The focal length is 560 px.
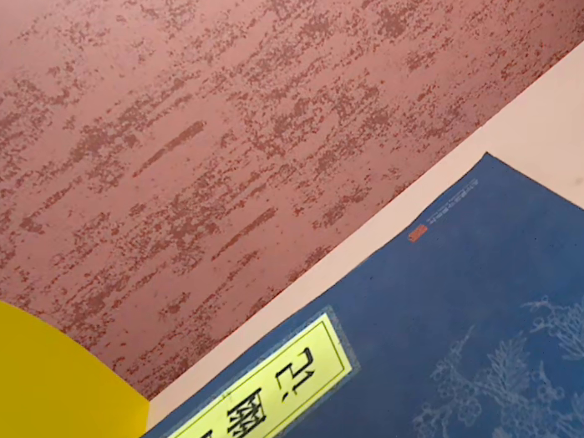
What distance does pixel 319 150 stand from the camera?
1.589 ft

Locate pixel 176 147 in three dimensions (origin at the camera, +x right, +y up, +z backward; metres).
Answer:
(-0.083, 0.052, -0.468)

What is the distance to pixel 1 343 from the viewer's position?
0.805 feet

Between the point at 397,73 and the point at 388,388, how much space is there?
0.372 meters

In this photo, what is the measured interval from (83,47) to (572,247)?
38.8cm

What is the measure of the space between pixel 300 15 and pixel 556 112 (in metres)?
0.259

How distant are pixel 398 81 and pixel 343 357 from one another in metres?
0.356

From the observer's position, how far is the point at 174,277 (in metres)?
0.501

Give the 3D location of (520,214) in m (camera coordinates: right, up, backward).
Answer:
(0.066, 0.001, -0.154)

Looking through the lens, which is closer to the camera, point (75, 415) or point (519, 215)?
point (519, 215)

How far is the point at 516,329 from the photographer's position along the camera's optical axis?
128 millimetres

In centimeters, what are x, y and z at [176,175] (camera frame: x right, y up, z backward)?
(-8.4, 3.2, -47.5)

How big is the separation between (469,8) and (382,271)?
0.368m

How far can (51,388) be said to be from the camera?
251 millimetres

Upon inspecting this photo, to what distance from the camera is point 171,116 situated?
46.0 cm

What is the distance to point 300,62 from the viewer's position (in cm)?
46.0

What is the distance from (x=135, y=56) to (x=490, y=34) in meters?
0.289

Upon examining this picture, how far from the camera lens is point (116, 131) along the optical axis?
459mm

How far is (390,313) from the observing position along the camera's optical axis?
16.1 centimetres
